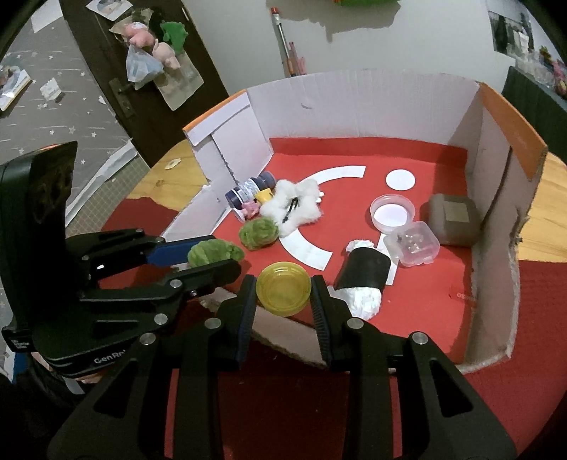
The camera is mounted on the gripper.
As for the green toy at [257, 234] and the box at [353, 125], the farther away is the box.
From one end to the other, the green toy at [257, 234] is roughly 36 mm.
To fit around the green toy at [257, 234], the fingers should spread 25 mm.
